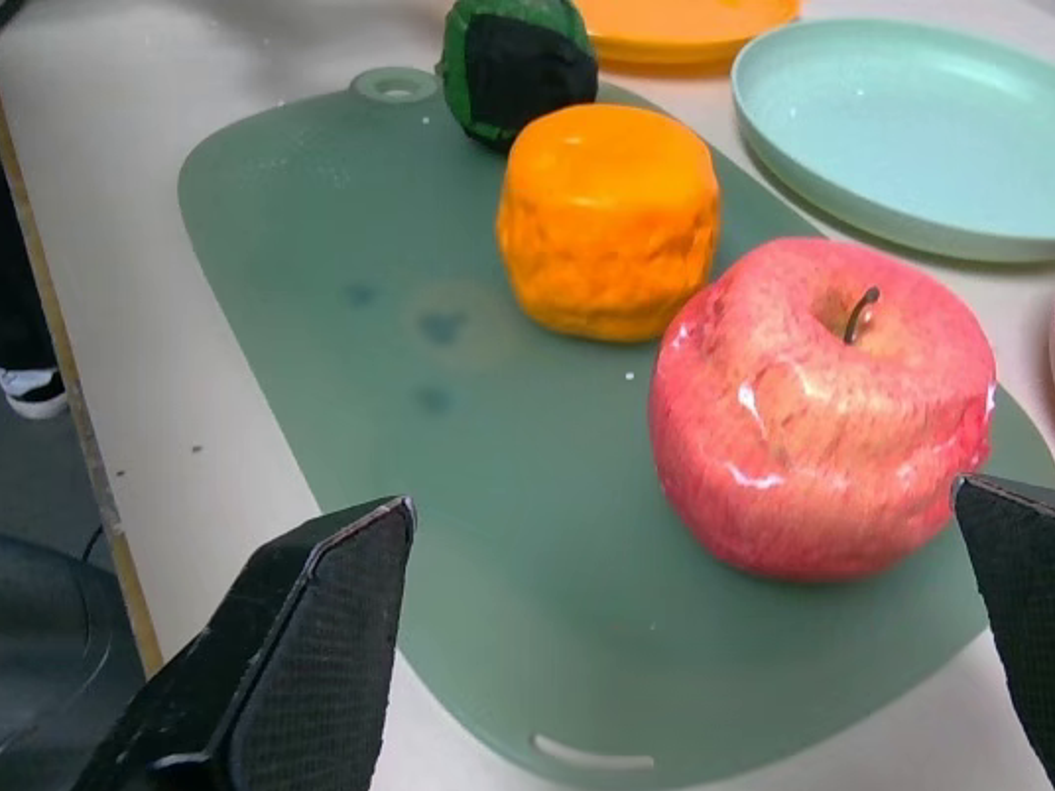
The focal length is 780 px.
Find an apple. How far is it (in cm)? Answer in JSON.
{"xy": [821, 388], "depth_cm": 15.8}
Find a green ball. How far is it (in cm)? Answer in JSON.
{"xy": [520, 60], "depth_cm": 27.9}
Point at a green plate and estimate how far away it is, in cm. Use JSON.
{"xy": [615, 660], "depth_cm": 18.3}
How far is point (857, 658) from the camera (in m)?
0.19
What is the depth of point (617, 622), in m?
0.19
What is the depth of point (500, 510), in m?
0.21
